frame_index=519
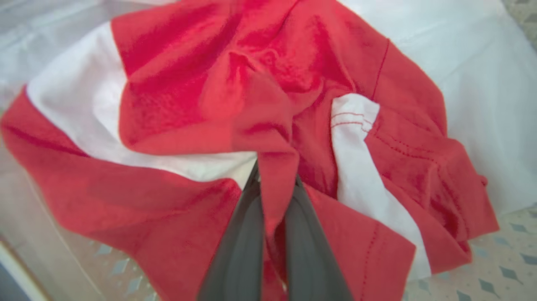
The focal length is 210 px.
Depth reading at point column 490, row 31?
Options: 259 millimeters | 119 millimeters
119 millimeters

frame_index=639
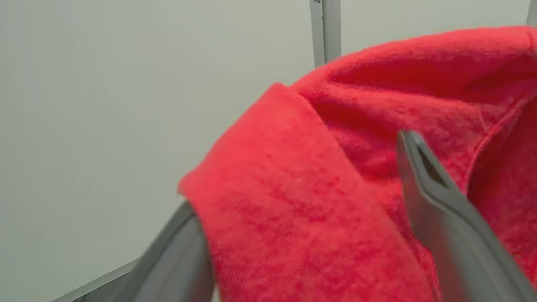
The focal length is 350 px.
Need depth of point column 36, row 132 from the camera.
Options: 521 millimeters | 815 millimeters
521 millimeters

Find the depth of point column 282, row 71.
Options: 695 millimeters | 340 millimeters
695 millimeters

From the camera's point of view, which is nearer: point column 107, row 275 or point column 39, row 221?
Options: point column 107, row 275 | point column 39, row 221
point column 39, row 221

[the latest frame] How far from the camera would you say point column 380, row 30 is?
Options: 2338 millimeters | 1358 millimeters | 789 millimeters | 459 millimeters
789 millimeters

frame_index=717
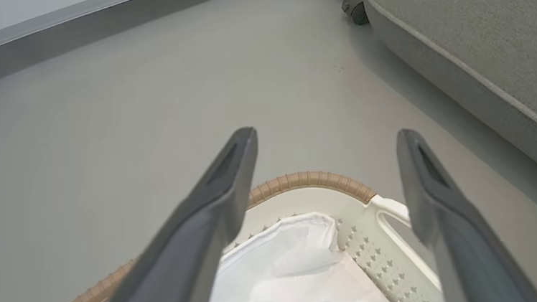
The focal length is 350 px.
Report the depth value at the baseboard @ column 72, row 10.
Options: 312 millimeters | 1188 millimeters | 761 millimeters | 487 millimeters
487 millimeters

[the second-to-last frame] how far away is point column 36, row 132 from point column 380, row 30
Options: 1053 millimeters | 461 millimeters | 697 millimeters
697 millimeters

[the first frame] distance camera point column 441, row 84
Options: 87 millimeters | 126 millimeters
126 millimeters

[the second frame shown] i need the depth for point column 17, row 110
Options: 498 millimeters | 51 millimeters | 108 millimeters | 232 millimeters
498 millimeters

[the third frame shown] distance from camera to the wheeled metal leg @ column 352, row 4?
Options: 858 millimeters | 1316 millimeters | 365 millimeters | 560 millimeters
560 millimeters

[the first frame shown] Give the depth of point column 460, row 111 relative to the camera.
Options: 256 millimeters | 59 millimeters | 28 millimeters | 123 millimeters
123 millimeters

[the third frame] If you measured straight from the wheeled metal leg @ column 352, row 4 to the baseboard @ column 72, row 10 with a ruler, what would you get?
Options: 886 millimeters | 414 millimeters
414 millimeters

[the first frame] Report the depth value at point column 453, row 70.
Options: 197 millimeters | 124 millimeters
124 millimeters

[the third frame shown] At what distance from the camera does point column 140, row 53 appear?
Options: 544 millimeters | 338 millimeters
544 millimeters

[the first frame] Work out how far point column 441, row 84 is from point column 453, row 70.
10 millimeters

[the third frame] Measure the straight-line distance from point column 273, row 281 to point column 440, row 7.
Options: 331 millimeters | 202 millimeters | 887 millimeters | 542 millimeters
331 millimeters

